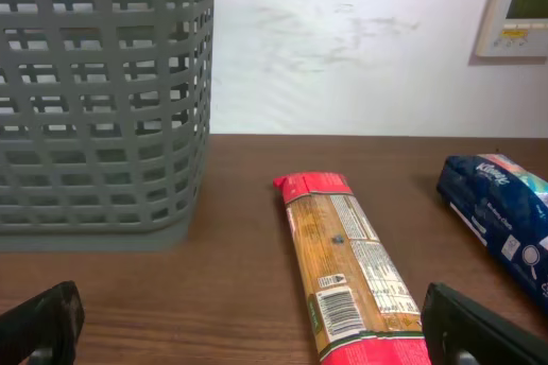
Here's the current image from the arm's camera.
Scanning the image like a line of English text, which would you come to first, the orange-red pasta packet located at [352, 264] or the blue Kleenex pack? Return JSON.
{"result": "the orange-red pasta packet"}
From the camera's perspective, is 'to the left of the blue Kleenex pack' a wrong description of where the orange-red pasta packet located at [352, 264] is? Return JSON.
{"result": "no"}
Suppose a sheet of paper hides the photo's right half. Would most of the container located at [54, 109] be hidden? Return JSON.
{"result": "no"}
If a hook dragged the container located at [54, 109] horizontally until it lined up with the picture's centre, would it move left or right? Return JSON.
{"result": "right"}
